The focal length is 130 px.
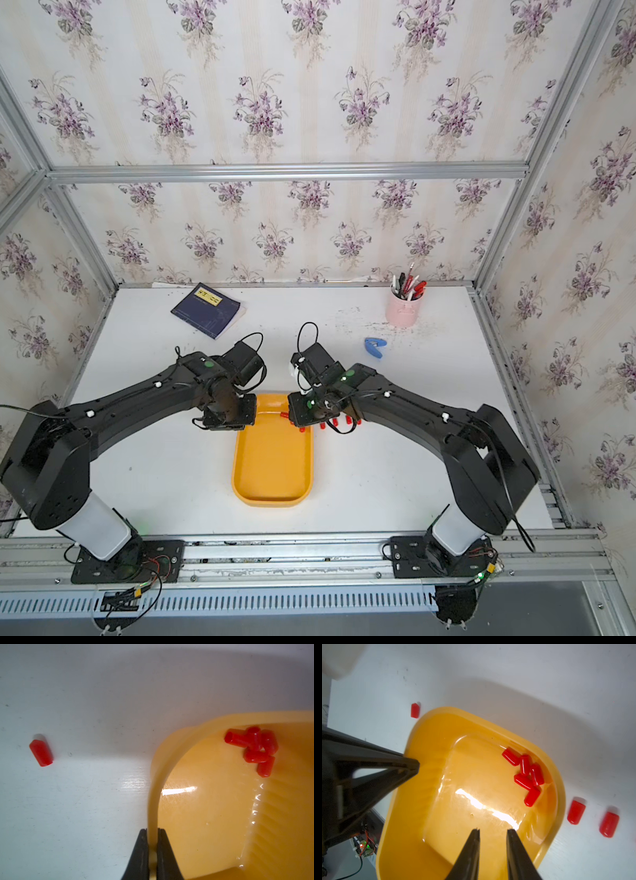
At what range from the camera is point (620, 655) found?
0.118 m

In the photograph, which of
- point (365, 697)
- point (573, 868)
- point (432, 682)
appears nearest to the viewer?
point (573, 868)

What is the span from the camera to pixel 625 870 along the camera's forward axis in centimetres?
12.8

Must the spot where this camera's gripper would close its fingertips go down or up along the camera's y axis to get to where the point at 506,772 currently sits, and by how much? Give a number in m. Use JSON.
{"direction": "up", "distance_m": 0.037}

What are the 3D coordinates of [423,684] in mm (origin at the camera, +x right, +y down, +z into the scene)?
(-93, -121, 231)

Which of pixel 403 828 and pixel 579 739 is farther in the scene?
pixel 403 828

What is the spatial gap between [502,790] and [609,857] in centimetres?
13.4

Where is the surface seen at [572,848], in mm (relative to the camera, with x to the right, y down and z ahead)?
(112, 95, 149)

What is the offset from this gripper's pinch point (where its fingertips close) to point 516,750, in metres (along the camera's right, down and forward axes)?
(0.041, -0.064, 0.070)

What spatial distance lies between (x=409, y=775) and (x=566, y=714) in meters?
0.189

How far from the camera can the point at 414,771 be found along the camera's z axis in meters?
0.159

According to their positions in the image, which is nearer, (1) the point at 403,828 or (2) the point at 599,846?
(2) the point at 599,846

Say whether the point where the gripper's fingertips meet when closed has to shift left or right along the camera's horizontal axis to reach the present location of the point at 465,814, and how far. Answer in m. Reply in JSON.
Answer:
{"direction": "left", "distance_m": 0.029}

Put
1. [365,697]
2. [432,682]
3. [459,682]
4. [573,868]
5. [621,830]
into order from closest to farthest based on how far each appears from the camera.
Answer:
[621,830] < [573,868] < [459,682] < [432,682] < [365,697]

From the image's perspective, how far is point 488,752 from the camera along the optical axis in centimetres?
18.4

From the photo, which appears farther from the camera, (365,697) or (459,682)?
(365,697)

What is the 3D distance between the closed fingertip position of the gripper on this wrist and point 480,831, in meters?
0.115

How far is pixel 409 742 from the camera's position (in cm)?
15.5

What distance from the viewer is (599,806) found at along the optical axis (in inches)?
5.27

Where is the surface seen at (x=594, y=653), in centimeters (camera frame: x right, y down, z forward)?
(11.9, -10.4, 12.6)

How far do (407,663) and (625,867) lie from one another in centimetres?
40.5

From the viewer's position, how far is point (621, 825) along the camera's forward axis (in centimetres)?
12.7

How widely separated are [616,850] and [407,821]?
26.3cm

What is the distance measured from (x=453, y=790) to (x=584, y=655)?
0.227 meters

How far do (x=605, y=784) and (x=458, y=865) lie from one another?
0.161 meters

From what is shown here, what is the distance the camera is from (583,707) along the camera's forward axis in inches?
5.28

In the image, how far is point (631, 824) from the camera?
0.123m
